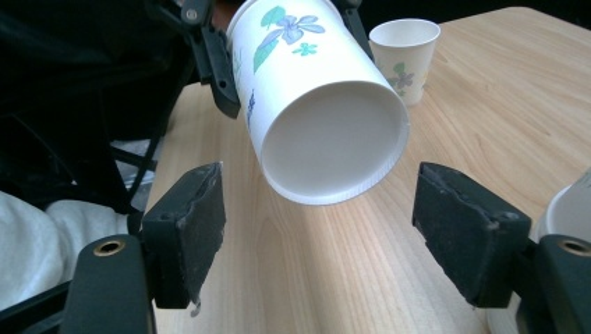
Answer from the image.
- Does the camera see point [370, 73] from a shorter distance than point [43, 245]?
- yes
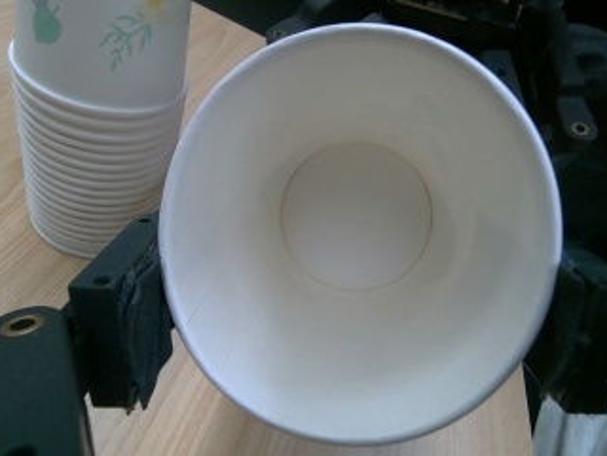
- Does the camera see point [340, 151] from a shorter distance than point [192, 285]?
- no
